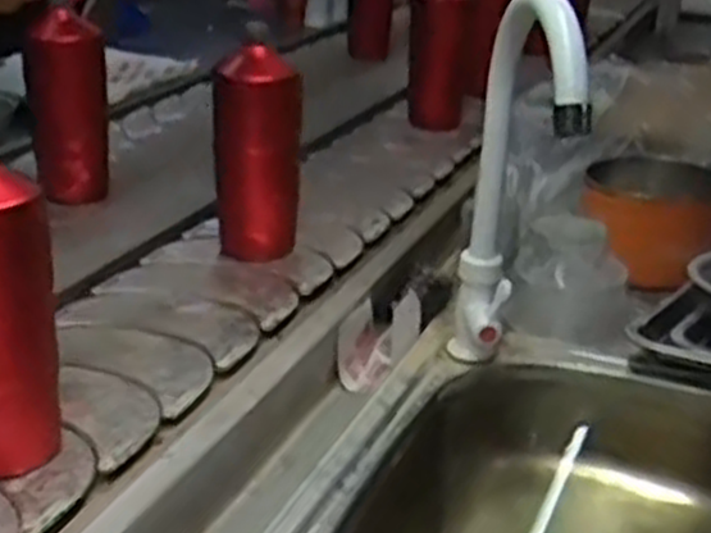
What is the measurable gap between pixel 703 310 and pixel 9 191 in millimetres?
582

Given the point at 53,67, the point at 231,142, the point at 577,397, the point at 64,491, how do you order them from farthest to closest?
the point at 53,67 > the point at 231,142 > the point at 577,397 > the point at 64,491

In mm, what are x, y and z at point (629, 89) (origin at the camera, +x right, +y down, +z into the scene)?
(295, -190, 1126)

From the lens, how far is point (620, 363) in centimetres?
87.1

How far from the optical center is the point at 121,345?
2.696 feet

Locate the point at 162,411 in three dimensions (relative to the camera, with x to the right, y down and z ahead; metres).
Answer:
(-0.138, 0.104, 0.726)

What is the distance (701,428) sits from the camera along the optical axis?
0.827 meters

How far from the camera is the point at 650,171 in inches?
43.57

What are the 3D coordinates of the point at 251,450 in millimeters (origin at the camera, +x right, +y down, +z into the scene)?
(-75, 132, 732)

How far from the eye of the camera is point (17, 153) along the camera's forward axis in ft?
3.748

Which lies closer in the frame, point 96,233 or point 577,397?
point 577,397

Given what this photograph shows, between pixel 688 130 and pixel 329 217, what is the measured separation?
17.00 inches

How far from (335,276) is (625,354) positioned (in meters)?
0.279

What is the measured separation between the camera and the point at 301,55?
6.383ft

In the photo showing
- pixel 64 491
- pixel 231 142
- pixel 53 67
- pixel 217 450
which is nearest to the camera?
pixel 64 491

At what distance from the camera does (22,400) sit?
2.127 ft

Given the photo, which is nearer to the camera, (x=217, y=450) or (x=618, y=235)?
(x=217, y=450)

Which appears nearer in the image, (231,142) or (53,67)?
(231,142)

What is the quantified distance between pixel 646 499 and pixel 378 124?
0.836m

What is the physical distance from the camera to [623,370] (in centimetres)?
86.9

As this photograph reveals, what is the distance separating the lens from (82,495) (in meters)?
0.636

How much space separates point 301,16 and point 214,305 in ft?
5.189

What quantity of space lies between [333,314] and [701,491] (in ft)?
1.076
